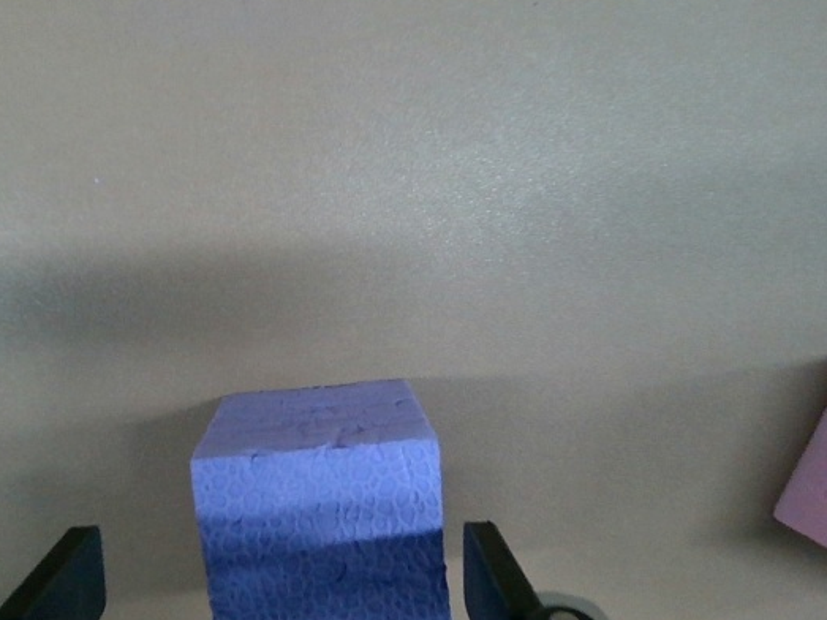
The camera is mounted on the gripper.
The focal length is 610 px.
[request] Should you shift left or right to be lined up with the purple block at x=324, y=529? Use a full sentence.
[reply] Relative to the end effector, the purple block at x=324, y=529 falls on the right.
